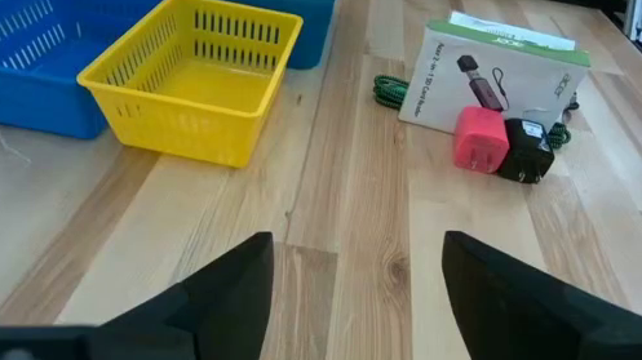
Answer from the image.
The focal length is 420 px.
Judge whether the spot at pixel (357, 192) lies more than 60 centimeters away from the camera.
No.

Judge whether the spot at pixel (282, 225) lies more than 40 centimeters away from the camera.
No.

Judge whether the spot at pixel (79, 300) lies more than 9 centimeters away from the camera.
Yes.

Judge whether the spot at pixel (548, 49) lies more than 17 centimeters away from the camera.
Yes.

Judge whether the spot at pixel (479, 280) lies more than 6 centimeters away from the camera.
Yes.

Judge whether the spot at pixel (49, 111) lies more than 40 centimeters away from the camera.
No.

